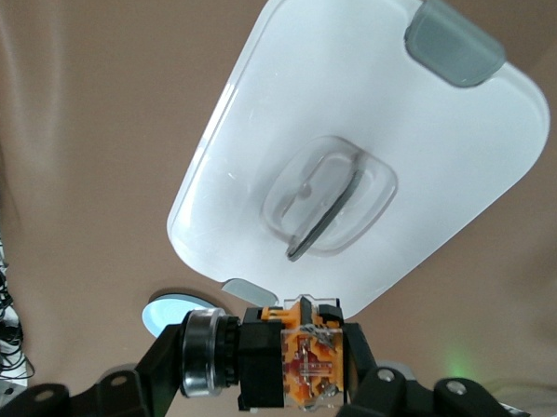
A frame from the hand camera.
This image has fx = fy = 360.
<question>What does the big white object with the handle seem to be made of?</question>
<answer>It seems to be made of plastic.</answer>
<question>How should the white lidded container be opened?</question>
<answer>Release the grey clips, then lift the handle</answer>
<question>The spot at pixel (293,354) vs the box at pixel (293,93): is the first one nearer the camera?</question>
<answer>yes</answer>
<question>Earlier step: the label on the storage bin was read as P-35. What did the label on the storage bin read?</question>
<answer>P-35</answer>
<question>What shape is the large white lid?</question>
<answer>A rectangle with rounded corners</answer>
